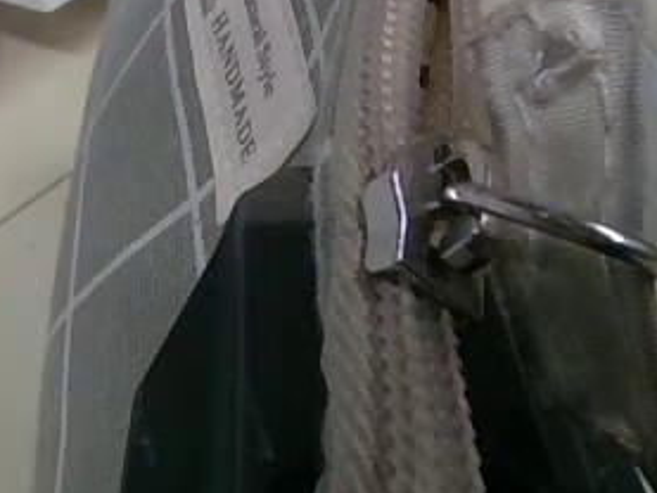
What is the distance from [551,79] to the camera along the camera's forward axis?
6.8 centimetres

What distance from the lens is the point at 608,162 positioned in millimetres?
66

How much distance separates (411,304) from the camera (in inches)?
2.55

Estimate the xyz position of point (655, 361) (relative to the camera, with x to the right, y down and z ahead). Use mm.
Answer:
(22, 8, 68)

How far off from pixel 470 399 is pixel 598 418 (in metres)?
0.01

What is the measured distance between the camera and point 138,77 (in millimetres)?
151

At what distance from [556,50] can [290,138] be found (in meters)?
0.04

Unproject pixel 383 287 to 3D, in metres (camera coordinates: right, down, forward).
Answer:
(0.004, 0.003, 0.066)

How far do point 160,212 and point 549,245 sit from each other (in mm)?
75

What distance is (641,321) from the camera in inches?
2.62

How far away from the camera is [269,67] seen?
0.12 metres

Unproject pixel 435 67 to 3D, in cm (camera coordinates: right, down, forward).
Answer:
(0.9, -1.5, 7.9)

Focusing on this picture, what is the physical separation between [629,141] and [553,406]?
0.063ft

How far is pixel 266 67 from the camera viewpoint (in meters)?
0.12

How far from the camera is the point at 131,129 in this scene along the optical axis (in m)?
0.15

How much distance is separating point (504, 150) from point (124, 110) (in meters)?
0.10

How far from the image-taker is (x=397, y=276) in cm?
6.5
